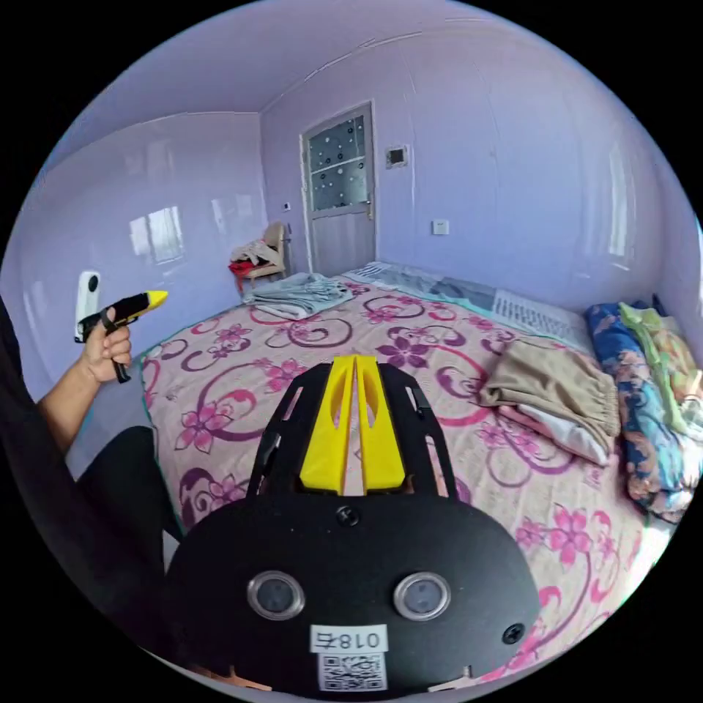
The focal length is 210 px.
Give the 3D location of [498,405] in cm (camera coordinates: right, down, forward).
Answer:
(29.8, 9.4, 36.2)

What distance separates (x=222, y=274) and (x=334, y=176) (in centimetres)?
165.2

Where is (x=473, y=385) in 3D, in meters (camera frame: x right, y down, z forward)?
(0.280, 0.060, 0.438)

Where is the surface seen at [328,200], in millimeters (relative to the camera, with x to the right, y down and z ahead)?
(-242, -1473, 1575)

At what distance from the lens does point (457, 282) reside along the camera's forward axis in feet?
3.721

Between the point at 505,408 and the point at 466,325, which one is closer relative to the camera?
the point at 505,408

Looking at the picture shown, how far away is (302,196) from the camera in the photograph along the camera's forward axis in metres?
1.678

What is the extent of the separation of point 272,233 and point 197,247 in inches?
35.33

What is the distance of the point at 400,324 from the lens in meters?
0.674

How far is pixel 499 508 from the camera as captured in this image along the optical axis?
0.702 ft

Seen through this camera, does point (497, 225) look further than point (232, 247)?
No

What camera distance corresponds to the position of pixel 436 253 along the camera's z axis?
1.259 meters

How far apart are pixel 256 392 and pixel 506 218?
1.499 m

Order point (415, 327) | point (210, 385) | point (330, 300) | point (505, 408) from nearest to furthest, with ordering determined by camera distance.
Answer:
point (505, 408), point (210, 385), point (415, 327), point (330, 300)

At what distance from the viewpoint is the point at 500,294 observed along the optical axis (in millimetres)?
1013

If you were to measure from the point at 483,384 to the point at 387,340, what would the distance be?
0.291 metres

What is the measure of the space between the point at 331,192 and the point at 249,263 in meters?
1.156

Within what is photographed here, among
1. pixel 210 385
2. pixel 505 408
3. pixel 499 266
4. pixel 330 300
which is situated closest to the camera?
pixel 505 408

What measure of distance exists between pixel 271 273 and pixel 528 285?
237.1 centimetres

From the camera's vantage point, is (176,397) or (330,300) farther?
(330,300)

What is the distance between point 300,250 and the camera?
2.038m

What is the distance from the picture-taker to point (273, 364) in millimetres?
513

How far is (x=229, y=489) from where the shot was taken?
0.248m
